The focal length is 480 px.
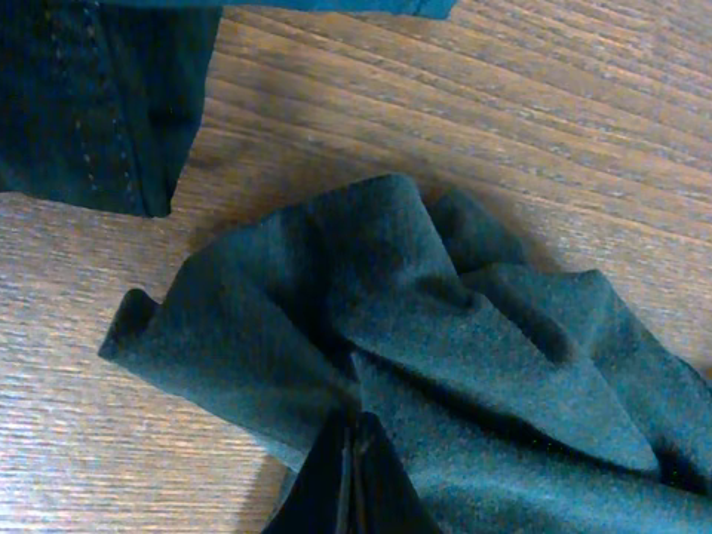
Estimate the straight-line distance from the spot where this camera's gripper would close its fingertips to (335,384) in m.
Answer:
0.026

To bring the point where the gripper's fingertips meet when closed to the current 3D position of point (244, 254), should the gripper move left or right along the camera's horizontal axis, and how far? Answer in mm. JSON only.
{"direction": "left", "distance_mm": 27}

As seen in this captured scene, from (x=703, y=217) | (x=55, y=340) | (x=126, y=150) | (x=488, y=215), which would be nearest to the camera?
(x=126, y=150)

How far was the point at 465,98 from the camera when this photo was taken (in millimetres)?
133

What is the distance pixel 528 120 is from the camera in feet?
0.454

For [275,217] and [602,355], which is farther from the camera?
[602,355]

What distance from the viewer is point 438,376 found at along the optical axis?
0.123m

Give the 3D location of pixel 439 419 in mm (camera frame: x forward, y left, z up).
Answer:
(128, -22, -40)

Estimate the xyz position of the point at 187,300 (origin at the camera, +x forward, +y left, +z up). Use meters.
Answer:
(0.113, 0.040, -0.008)

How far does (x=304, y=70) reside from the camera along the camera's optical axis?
0.122m

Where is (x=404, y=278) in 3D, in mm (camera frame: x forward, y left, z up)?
(117, -12, -3)

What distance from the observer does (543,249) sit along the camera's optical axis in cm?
14.5

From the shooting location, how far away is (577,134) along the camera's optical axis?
0.143 meters

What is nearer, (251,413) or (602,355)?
(251,413)

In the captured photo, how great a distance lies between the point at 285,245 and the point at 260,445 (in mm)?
56

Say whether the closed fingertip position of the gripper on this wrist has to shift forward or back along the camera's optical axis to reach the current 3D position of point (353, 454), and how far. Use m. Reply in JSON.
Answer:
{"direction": "back", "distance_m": 0.020}

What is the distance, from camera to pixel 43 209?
11.2 centimetres

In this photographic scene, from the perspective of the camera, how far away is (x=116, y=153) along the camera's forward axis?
0.299 feet

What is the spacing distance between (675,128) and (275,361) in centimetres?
14.2

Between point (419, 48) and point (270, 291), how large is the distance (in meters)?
0.075

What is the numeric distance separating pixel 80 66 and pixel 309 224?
0.191 feet

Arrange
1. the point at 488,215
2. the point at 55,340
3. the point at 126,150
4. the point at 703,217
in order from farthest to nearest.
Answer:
1. the point at 703,217
2. the point at 488,215
3. the point at 55,340
4. the point at 126,150

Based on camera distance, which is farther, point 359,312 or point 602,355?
point 602,355

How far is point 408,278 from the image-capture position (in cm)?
11.7

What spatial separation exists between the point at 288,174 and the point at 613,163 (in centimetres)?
10.0

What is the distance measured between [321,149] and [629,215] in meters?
0.100

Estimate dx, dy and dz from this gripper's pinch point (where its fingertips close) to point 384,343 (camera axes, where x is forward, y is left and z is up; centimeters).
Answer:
(2.3, -0.8, 1.5)
